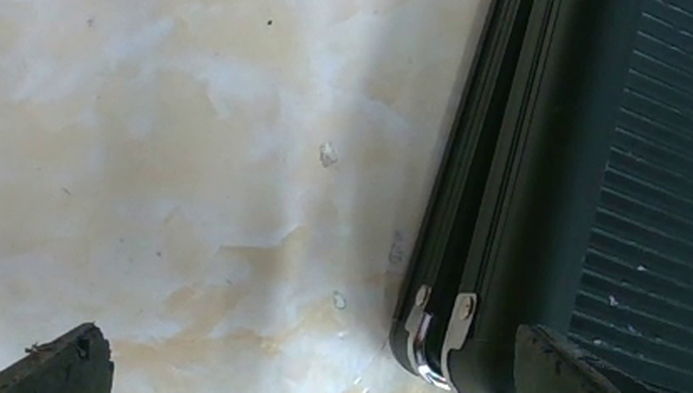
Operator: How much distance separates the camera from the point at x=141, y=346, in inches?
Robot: approximately 8.6 inches
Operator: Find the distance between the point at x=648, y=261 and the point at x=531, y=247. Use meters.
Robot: approximately 0.034 meters
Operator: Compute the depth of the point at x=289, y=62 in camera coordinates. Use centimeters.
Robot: approximately 23.4 centimeters
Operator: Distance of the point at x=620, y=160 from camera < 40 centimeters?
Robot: yes
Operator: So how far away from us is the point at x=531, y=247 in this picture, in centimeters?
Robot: approximately 17.1 centimeters
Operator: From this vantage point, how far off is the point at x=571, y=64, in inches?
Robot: approximately 7.0 inches
